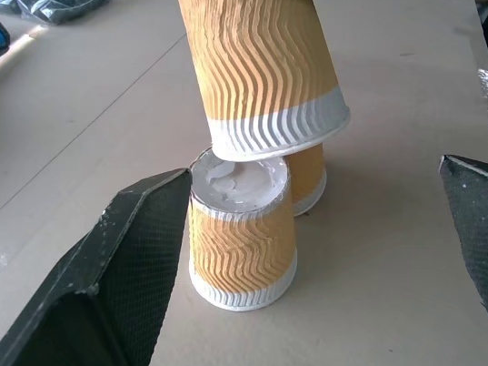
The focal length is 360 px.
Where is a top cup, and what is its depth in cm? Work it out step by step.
Location: (272, 95)
Endpoints: (194, 60), (320, 30)
Apparent span = √((320 − 194)² + (60 − 30)²) = 130 px
Physical span ≈ 5.6 cm
Depth = focal length × physical span ÷ apparent span = 360 × 5.6 ÷ 130 = 15.5 cm
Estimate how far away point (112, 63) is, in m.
0.408
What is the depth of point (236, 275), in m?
0.195
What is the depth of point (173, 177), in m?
0.089
